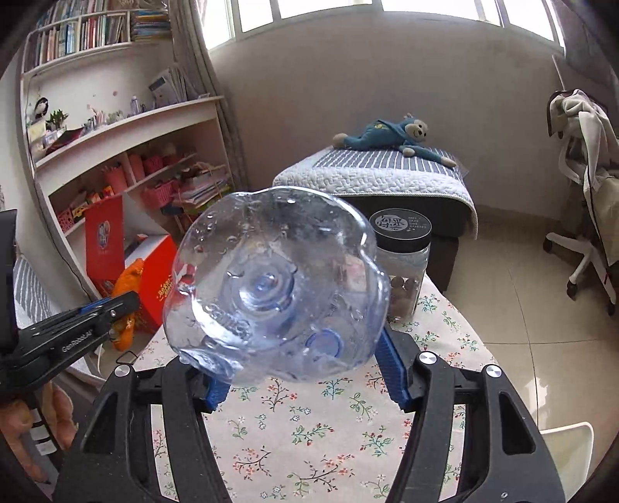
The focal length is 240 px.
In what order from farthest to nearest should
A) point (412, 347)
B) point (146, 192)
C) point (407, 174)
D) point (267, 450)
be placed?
point (146, 192) > point (407, 174) > point (267, 450) > point (412, 347)

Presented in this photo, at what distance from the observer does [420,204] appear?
1.703 feet

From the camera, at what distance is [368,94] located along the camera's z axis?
2.927 ft

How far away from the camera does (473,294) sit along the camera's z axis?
67.0cm

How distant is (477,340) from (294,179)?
0.608 m

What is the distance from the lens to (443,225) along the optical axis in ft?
1.738

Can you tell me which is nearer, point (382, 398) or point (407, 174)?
point (382, 398)

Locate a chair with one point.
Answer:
(585,259)

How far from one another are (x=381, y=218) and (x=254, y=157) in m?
1.166

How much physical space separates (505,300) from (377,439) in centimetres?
71.6

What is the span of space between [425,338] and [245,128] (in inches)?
52.29

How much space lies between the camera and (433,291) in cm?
39.8

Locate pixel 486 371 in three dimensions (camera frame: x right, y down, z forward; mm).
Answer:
(65, 44, 62)

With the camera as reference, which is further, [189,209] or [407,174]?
[189,209]

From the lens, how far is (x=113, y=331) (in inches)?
5.71

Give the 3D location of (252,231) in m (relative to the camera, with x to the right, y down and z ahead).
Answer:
(-0.022, -0.008, 0.089)

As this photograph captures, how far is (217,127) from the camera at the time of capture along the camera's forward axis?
1.112 meters

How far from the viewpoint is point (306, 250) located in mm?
86

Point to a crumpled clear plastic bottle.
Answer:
(270, 286)
